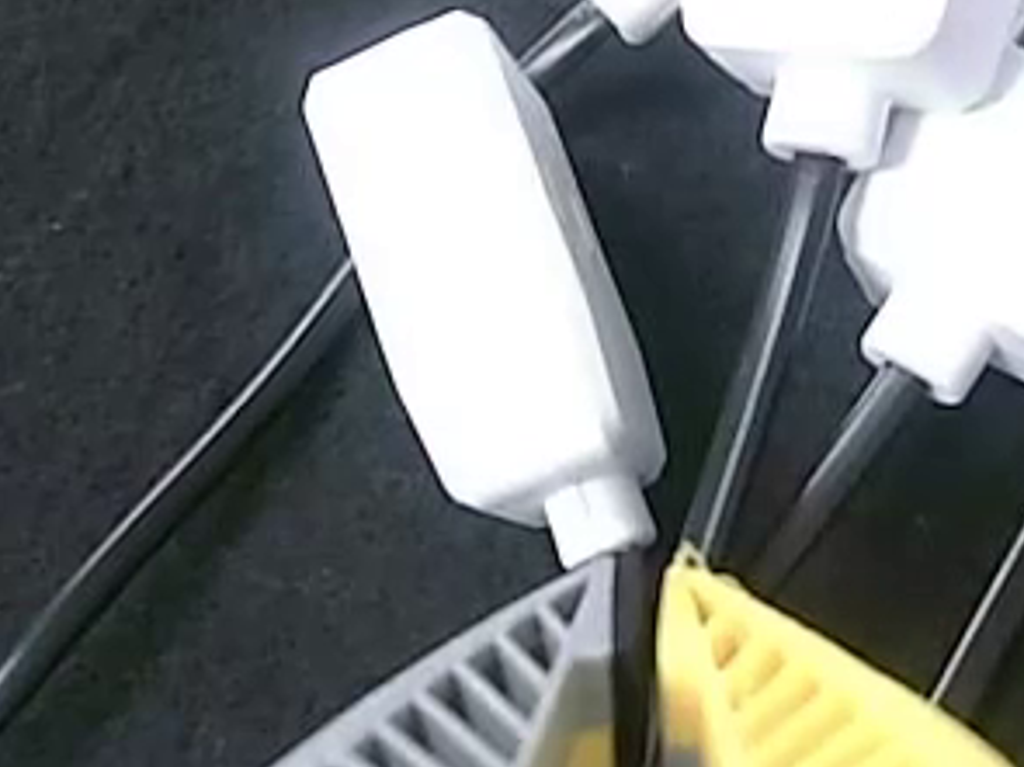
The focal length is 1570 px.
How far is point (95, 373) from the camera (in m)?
0.198
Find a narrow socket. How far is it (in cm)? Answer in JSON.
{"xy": [470, 293], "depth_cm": 15.8}
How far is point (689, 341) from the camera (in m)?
0.180
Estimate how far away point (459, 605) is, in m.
0.176
